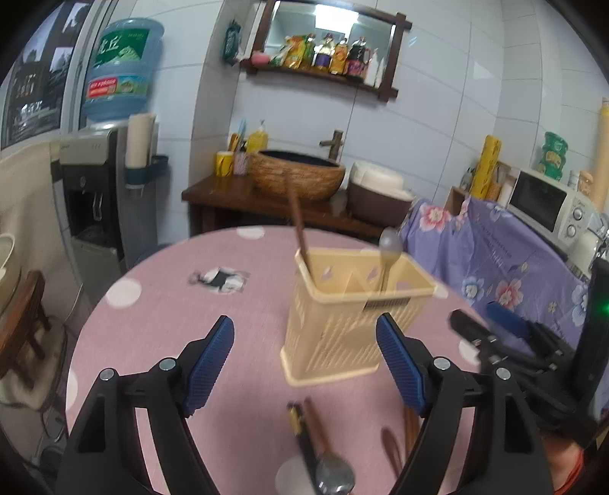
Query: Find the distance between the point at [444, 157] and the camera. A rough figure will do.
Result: about 108 cm
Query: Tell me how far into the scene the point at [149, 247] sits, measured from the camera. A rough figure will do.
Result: about 87 cm
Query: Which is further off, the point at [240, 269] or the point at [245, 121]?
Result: the point at [245, 121]
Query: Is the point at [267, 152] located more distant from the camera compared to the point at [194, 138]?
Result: yes
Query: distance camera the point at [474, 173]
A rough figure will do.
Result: about 101 cm
